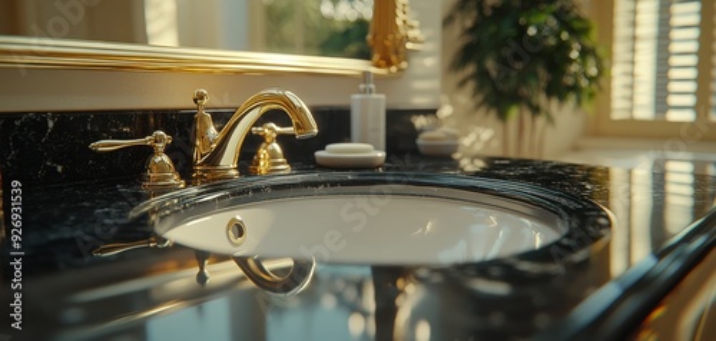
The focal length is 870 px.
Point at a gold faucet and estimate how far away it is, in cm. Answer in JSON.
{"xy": [236, 129], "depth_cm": 111.3}
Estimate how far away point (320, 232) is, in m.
1.11
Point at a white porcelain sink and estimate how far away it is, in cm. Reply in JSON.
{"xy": [358, 221], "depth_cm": 112.5}
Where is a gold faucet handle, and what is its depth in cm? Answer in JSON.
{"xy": [155, 164], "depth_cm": 104.8}
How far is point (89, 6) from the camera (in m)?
1.06
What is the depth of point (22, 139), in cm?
100.4
